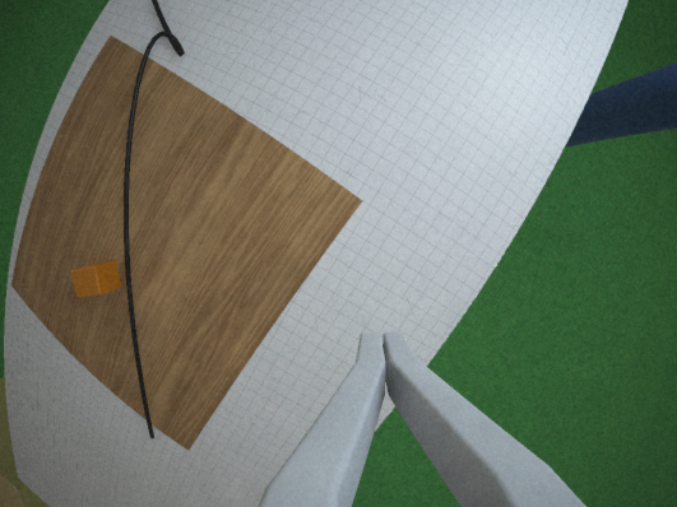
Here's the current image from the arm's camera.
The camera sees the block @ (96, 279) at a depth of 29.1 cm.
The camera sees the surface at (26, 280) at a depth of 34.3 cm.
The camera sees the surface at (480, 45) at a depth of 27.2 cm.
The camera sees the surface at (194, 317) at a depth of 33.2 cm.
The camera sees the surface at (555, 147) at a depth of 28.3 cm.
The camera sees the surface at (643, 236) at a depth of 114.0 cm.
